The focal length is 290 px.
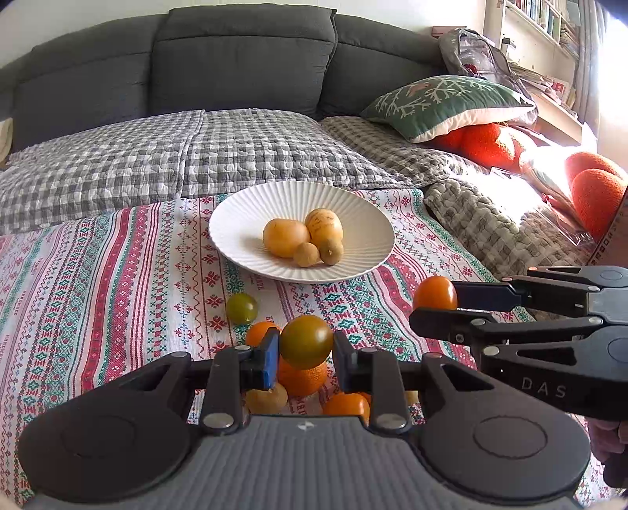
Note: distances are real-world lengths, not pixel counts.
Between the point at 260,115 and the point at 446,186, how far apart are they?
54.4cm

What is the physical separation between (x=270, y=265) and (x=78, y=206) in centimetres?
34.0

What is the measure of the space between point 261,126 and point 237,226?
0.428 metres

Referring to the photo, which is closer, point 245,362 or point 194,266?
point 245,362

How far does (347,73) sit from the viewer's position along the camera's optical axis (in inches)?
31.57

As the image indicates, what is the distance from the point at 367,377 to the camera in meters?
0.101

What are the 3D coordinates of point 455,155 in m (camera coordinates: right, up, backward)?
(0.327, 0.248, -0.545)

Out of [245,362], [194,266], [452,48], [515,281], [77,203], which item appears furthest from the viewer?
[452,48]

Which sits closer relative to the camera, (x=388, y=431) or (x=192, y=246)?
(x=388, y=431)

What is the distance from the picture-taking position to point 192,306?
0.267 meters

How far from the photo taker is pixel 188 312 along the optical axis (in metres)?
0.259

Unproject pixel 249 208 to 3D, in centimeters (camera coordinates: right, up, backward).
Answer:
(-7.2, 7.8, -36.5)

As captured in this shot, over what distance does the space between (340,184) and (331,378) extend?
32.6cm

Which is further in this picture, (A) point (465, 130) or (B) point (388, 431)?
(A) point (465, 130)

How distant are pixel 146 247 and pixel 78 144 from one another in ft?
1.667

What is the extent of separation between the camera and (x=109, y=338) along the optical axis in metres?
0.220

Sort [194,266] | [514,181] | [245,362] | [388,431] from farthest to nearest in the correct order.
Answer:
[514,181] → [194,266] → [245,362] → [388,431]

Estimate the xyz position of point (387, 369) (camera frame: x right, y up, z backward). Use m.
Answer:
(0.027, -0.033, -0.088)

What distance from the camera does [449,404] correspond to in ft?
0.206

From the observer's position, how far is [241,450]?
2.04 inches

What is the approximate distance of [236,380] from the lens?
0.267 feet

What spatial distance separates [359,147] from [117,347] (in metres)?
0.640

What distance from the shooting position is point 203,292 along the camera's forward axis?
285 mm
